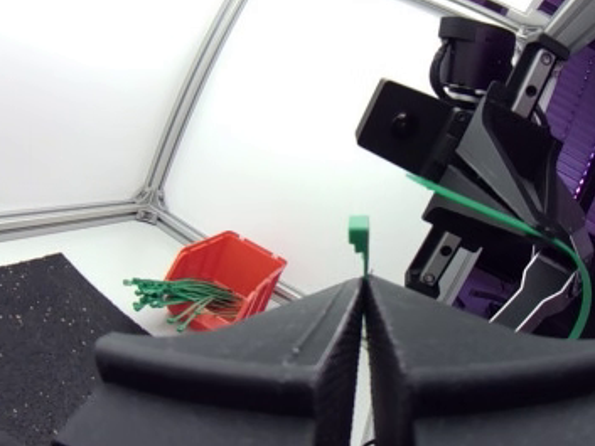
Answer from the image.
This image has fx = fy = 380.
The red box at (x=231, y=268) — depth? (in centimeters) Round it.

Approximately 78 centimeters

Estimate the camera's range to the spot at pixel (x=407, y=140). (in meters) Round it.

Approximately 0.21 meters

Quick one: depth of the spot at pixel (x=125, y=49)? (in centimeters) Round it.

Approximately 66 centimeters

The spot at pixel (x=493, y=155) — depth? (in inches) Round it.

Approximately 5 inches

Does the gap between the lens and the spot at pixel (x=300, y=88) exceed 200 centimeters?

No

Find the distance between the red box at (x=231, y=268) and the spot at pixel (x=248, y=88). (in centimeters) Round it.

Approximately 41 centimeters

